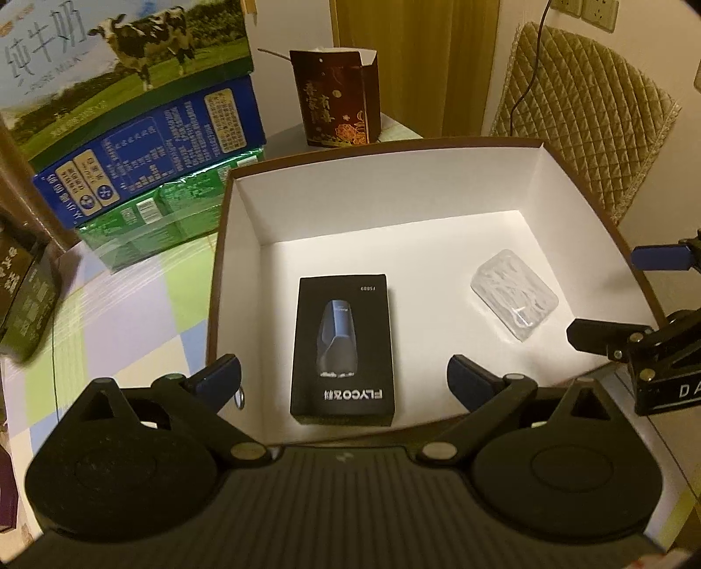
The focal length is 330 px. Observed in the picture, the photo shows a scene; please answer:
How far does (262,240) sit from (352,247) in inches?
4.16

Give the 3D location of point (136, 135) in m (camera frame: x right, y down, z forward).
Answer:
(-0.213, -0.148, 0.261)

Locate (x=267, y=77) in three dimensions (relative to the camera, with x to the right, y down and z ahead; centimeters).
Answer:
(-13.7, -35.7, 48.5)

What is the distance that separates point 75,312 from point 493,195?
0.58 metres

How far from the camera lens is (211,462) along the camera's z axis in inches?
2.11

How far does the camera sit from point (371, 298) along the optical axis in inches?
11.13

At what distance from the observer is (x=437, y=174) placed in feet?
1.06

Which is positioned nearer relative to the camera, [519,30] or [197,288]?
[197,288]

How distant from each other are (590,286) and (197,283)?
1.421ft

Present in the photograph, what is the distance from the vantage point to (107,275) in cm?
38.0

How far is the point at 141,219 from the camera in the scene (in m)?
0.33

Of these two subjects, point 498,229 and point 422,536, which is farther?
point 498,229

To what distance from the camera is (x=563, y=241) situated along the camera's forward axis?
0.985 feet

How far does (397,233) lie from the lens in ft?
1.24

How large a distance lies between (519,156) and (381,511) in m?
0.37

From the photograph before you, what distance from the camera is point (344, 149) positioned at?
292 millimetres

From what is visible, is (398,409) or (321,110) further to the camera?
(321,110)

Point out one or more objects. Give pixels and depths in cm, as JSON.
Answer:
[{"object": "dark brown gift bag", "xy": [337, 101], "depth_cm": 39.9}, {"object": "checkered cloth", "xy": [131, 306], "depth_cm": 34.8}, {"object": "black shaver box", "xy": [344, 345], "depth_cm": 25.9}]
